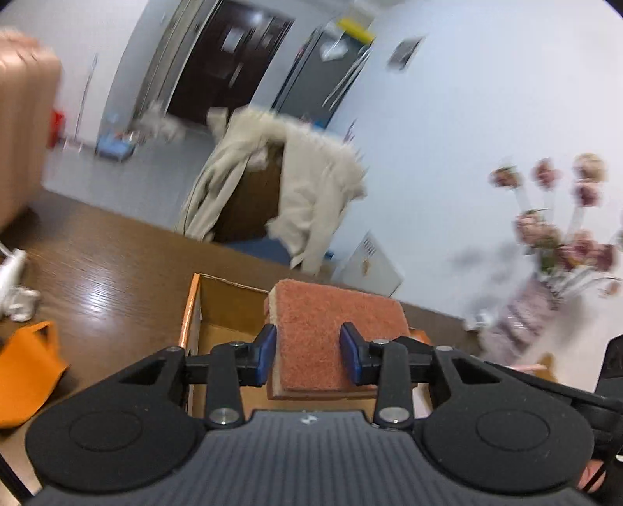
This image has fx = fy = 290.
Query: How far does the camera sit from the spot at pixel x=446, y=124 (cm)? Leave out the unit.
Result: 116.9
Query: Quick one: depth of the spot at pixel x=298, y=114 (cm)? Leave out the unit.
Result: 257.2
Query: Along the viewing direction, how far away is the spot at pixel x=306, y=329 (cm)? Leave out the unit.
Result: 15.0
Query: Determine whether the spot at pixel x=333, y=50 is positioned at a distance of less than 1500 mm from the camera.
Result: Nope
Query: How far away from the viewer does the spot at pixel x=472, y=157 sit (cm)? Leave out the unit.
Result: 98.8
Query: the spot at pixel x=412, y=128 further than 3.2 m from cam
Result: Nope
